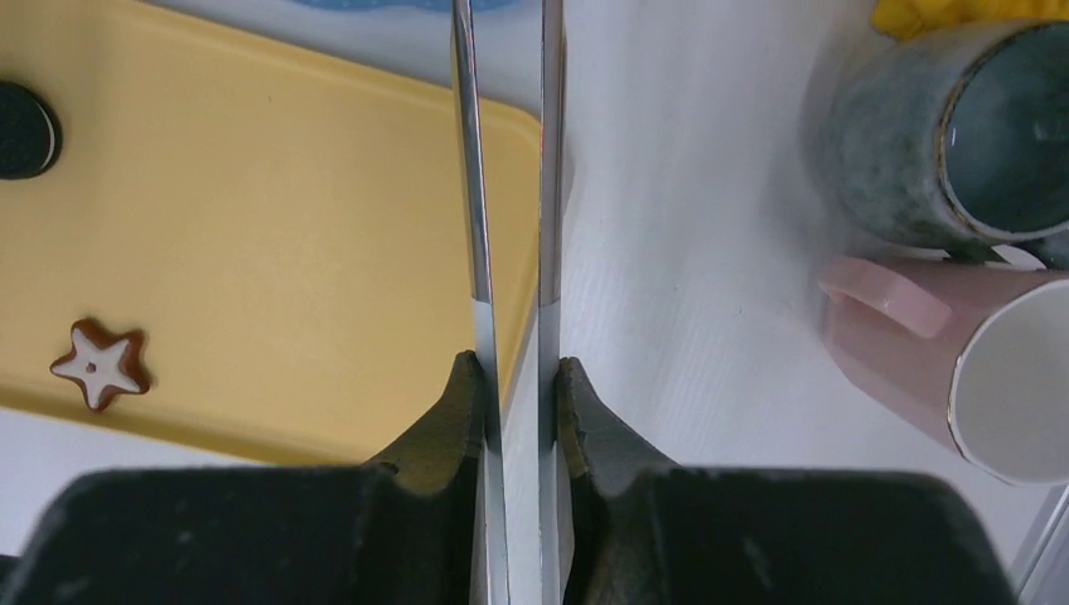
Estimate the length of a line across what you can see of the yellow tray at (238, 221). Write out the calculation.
True span ~ 22.4 cm
Edges: (236, 32), (236, 454)
Apparent span = 454 - 32 = 422 px
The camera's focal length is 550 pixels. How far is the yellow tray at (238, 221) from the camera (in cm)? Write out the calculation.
Depth = focal length * true span / apparent span = 550 * 22.4 / 422 = 29.2 cm
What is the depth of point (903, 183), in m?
0.22
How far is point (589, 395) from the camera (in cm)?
11.2
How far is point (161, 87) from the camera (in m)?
0.27
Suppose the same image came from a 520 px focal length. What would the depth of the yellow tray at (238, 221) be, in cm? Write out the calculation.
Depth = focal length * true span / apparent span = 520 * 22.4 / 422 = 27.6 cm
